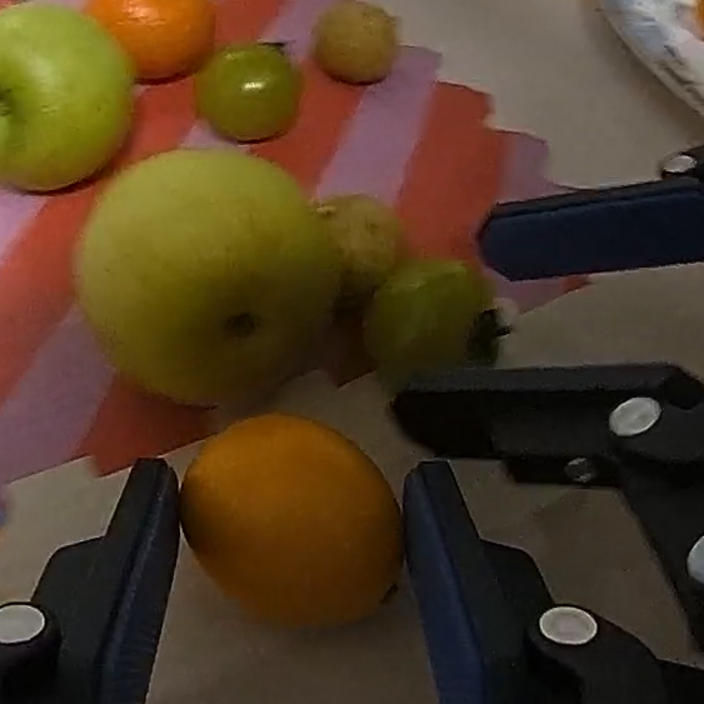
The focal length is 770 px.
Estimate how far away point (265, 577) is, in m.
0.111
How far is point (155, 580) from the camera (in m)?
0.097
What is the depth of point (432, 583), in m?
0.096
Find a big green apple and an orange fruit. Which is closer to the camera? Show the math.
Big green apple: pixel (205, 258), depth ≈ 13.0 cm
Orange fruit: pixel (156, 4), depth ≈ 21.6 cm
Compare the depths: 13.0 < 21.6
Answer: big green apple
